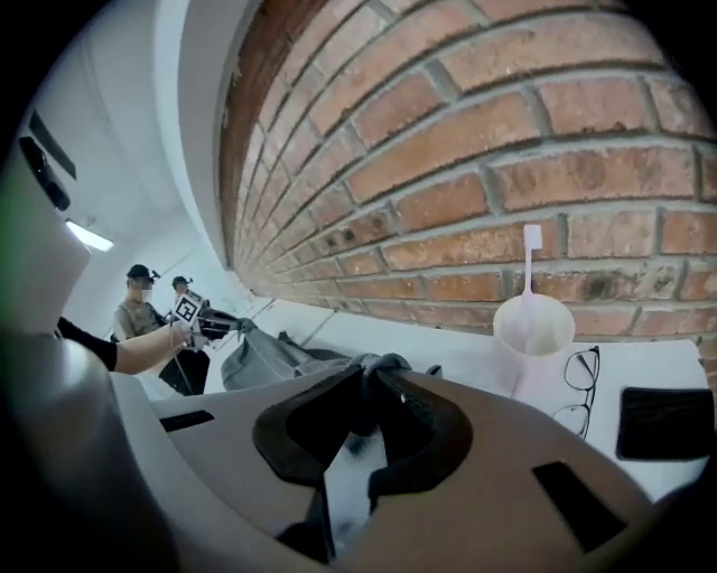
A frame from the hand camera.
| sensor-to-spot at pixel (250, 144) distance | 11.2 in |
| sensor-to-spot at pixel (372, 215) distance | 9.2 in |
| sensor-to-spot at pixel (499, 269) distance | 6.6 in |
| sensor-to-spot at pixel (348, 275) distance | 14.7 in |
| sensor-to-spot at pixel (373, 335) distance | 14.5 in |
